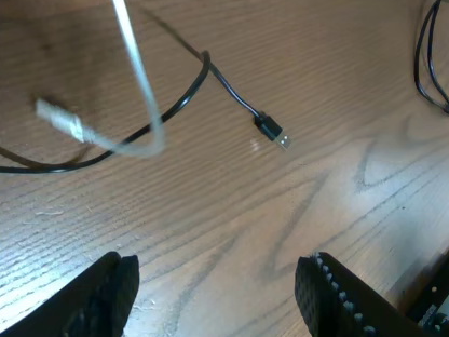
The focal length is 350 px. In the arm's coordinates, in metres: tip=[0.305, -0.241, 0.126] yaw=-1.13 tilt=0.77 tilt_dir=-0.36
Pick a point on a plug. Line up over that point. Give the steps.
Plug: pixel (270, 127)
Going straight down, the gripper lands at: (85, 215)
Offset right in the image: about 0.138 m
Offset up in the image: about 0.061 m
Image right, in the arm's axes = (cos(yaw), sin(yaw)) = (cos(-1.13), sin(-1.13)) = (0.427, -0.904)
Image up, in the arm's axes = (-sin(yaw), cos(yaw)) = (0.904, 0.427)
Move = offset right * image right + offset up * image up = 0.138 * (0.427, -0.904) + 0.061 * (0.904, 0.427) = (0.114, -0.099) m
Target = tip + move = (0.305, -0.241) + (0.114, -0.099) = (0.419, -0.340) m
Distance to move = sqrt(0.114^2 + (-0.099)^2) = 0.151 m
Lined up before moving (within 0.02 m)? 0.151 >= 0.02, so no
